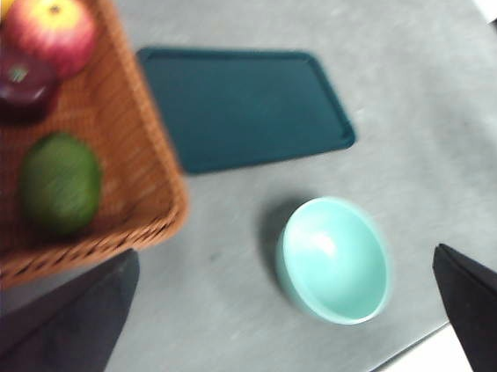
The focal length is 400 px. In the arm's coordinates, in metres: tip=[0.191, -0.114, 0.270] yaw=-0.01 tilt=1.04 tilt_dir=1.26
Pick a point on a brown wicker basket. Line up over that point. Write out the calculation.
Brown wicker basket: at (145, 139)
Where the gripper would land: (146, 368)
Error right in the picture ≈ -0.043 m
Error up in the picture ≈ 0.165 m
Picture right, in the arm's axes = (cos(yaw), sin(yaw)) = (cos(-0.01), sin(-0.01)) = (1.000, -0.010)
Picture up, in the arm's axes = (-sin(yaw), cos(yaw)) = (0.010, 1.000)
Move = error right * picture right + error up * picture up = -0.043 * (1.000, -0.010) + 0.165 * (0.010, 1.000) = (-0.041, 0.165) m
Target = tip + move = (0.191, -0.114) + (-0.041, 0.165) = (0.150, 0.051) m
Length of the move = sqrt((-0.041)^2 + 0.165^2) = 0.170 m
Lined up before the move (within 0.02 m)? 0.170 >= 0.02, so no
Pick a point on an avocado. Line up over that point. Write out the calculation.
Avocado: at (60, 183)
Where the gripper would land: (146, 368)
Error right in the picture ≈ -0.091 m
Error up in the picture ≈ 0.107 m
Picture right, in the arm's axes = (cos(yaw), sin(yaw)) = (cos(-0.01), sin(-0.01)) = (1.000, -0.010)
Picture up, in the arm's axes = (-sin(yaw), cos(yaw)) = (0.010, 1.000)
Move = error right * picture right + error up * picture up = -0.091 * (1.000, -0.010) + 0.107 * (0.010, 1.000) = (-0.090, 0.108) m
Target = tip + move = (0.191, -0.114) + (-0.090, 0.108) = (0.101, -0.006) m
Length of the move = sqrt((-0.090)^2 + 0.108^2) = 0.141 m
Lined up before the move (within 0.02 m)? 0.141 >= 0.02, so no
